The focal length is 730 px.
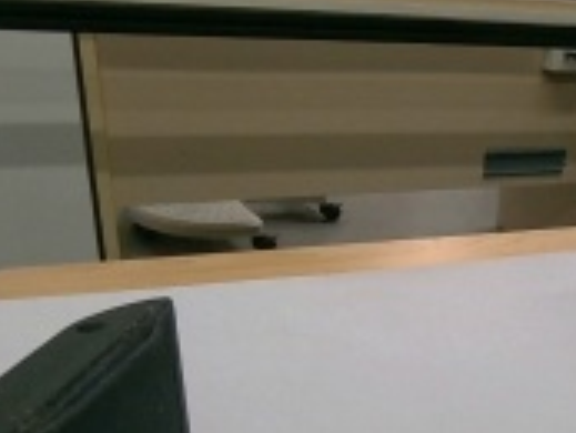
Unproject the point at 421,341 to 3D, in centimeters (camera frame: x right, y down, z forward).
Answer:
(6.8, 6.4, 36.3)

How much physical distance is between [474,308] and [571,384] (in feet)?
0.295

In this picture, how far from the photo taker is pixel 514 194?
2.136 meters

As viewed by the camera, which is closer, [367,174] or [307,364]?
[307,364]

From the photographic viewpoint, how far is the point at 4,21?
1.045 m

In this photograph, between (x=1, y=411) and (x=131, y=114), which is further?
(x=131, y=114)

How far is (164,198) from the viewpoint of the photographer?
1.506 meters

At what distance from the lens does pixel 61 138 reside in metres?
1.387

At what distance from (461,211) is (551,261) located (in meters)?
1.977

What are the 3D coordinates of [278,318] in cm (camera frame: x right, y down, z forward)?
(-0.4, 5.4, 39.4)

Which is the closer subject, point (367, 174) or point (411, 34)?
point (411, 34)

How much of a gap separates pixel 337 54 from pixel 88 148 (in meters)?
0.489

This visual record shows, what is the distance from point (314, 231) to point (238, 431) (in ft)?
6.259

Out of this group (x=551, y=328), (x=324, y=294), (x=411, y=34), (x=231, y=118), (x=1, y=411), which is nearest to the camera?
(x=1, y=411)

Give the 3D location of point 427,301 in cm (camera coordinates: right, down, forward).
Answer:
(8.0, 4.8, 40.8)

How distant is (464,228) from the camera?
7.371 feet

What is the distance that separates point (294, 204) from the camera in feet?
7.765

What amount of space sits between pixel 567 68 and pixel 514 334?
1319mm

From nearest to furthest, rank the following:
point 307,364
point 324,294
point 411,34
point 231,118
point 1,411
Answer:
point 1,411, point 307,364, point 324,294, point 411,34, point 231,118

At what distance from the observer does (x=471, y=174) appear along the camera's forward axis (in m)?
1.601

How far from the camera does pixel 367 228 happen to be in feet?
7.353

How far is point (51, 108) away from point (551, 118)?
100.3cm

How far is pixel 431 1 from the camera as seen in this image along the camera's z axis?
4.750ft
